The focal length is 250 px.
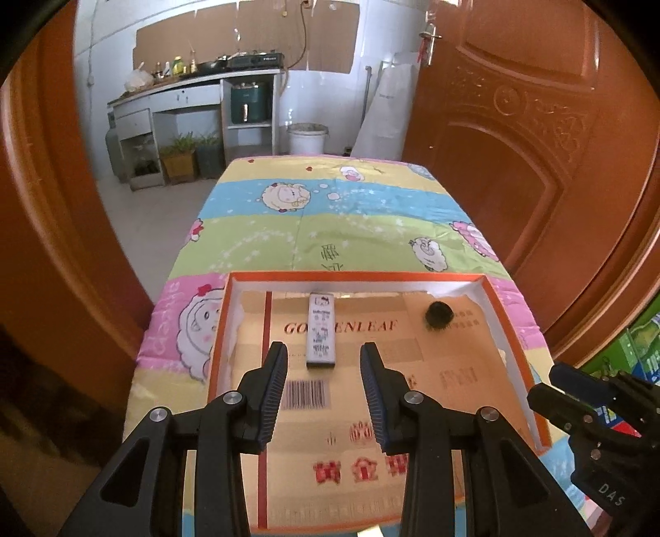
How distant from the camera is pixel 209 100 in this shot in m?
1.145

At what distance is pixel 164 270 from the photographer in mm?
1007

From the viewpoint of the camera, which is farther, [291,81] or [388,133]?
[291,81]

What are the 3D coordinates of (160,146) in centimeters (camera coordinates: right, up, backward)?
(-115.9, 95.6, -131.5)

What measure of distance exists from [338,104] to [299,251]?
6.286ft

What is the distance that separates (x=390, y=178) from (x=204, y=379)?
0.508m

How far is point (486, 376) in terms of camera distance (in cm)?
21.6

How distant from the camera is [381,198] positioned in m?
0.442

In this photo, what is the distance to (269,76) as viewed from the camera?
1176 millimetres

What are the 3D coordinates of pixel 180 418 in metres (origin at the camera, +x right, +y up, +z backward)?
(-0.050, -0.046, -0.067)

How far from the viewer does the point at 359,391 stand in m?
0.206

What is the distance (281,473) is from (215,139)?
1875 mm

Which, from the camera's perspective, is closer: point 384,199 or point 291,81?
point 384,199

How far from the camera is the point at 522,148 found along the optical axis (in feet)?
1.438

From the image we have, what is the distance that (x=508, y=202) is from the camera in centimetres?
54.2

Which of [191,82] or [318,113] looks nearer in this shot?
[191,82]

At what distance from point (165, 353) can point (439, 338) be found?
28.5 cm

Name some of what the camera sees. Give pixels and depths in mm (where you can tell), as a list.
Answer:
- black round cap (438, 314): 257 mm
- orange wooden door (536, 145)
- small white rectangular box (321, 331): 232 mm
- shallow orange-rimmed tray (509, 332): 229 mm
- colourful sheep-print cloth (330, 215): 387 mm
